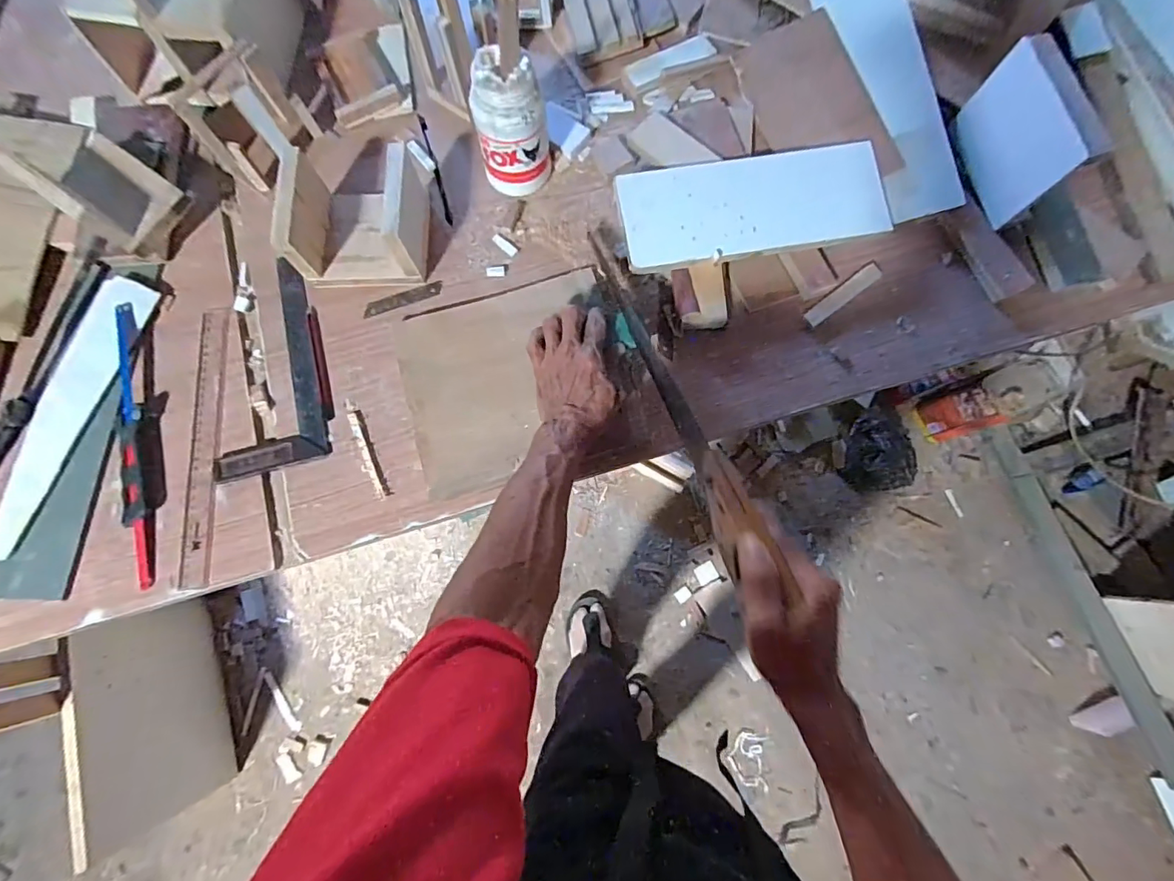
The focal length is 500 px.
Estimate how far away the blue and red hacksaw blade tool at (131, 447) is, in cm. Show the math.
Edge pixels: (124, 302), (142, 591)
Real size across the line of sight ≈ 30.0 cm
Apparent size = sqrt((142 - 124)^2 + (591 - 302)^2) = 290 px
Distance from the camera = focal length * real size / apparent size = 500 * 30.0 / 290 = 51.7 cm
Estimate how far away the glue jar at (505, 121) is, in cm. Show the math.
Edge pixels: (491, 45), (527, 196)
Real size across the line of sight ≈ 17.0 cm
Apparent size = sqrt((527 - 491)^2 + (196 - 45)^2) = 155 px
Distance from the camera = focal length * real size / apparent size = 500 * 17.0 / 155 = 54.8 cm
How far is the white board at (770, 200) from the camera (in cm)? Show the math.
Edge pixels: (622, 227), (881, 184)
Real size across the line of sight ≈ 29.5 cm
Apparent size = sqrt((881 - 622)^2 + (227 - 184)^2) = 263 px
Distance from the camera = focal length * real size / apparent size = 500 * 29.5 / 263 = 56.1 cm
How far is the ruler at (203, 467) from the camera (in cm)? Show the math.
Edge pixels: (217, 309), (192, 591)
Real size across the line of sight ≈ 30.0 cm
Apparent size = sqrt((217 - 192)^2 + (591 - 309)^2) = 283 px
Distance from the camera = focal length * real size / apparent size = 500 * 30.0 / 283 = 53.0 cm
